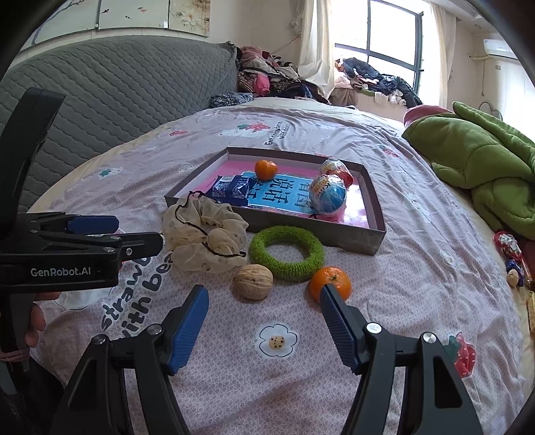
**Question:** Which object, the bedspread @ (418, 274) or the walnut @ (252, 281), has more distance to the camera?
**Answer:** The bedspread

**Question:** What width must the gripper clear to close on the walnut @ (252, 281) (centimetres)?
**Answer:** 3.6 centimetres

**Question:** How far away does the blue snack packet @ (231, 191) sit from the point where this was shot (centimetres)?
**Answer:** 28.5 centimetres

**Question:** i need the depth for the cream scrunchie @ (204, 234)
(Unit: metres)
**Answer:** 0.195 metres

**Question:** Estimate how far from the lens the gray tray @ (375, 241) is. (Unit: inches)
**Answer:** 8.7 inches

